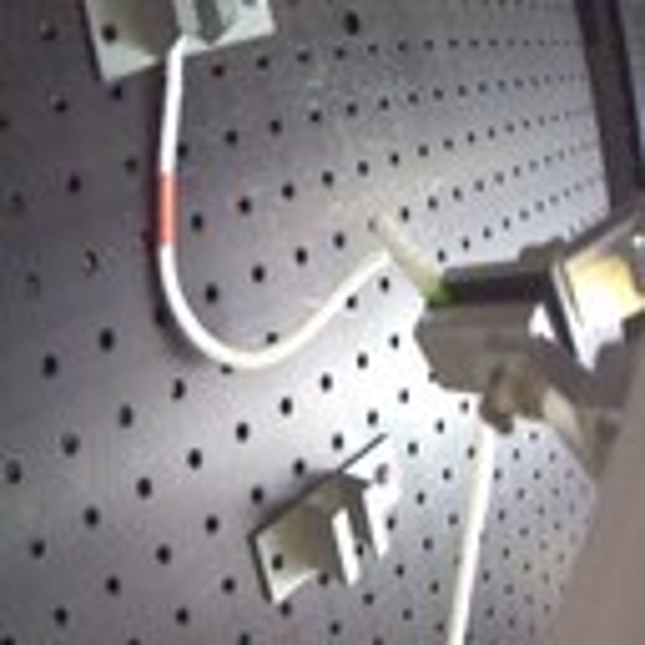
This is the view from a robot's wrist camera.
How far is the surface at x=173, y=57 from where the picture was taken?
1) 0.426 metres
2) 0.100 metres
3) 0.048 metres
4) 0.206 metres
4) 0.206 metres
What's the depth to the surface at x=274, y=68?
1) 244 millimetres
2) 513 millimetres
1) 244 millimetres
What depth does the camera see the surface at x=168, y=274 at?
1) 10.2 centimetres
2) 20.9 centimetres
2) 20.9 centimetres
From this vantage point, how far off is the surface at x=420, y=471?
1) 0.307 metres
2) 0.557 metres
1) 0.307 metres
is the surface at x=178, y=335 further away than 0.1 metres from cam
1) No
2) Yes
2) Yes
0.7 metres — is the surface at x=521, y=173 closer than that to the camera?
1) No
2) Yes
2) Yes
